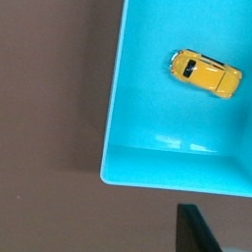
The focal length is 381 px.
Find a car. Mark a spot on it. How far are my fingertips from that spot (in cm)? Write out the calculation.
Where the fingertips would meet: pixel (68, 212), depth ≈ 16.4 cm
Car: pixel (206, 72), depth ≈ 53.7 cm
Forward = object depth - fingertip depth = 53.7 - 16.4 = 37.3 cm
Right of the fingertips ≈ 17.0 cm
Down from the fingertips ≈ -6.1 cm
Distance = sqrt(forward^2 + right^2 + down^2) = sqrt(37.3^2 + 17.0^2 + (-6.1)^2) = 41.4 cm
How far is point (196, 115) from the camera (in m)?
0.593
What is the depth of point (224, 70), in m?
0.539
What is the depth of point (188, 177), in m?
0.533
